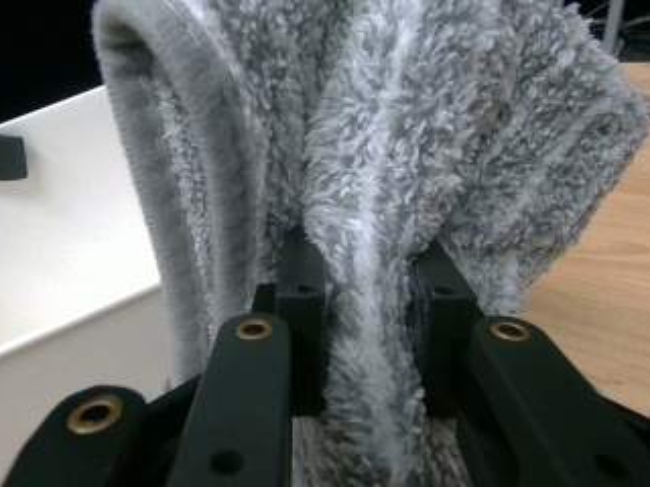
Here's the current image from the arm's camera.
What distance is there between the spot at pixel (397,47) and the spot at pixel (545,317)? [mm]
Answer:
Straight line: 204 mm.
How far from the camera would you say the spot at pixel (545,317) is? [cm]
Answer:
Depth: 24.0 cm.
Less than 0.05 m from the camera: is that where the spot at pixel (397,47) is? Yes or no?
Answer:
No
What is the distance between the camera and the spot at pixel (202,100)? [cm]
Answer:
About 8.0 cm from the camera.
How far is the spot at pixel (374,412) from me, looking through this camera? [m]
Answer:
The camera is 0.080 m from the spot at pixel (374,412).
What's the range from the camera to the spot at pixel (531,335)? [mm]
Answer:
It's roughly 72 mm from the lens.
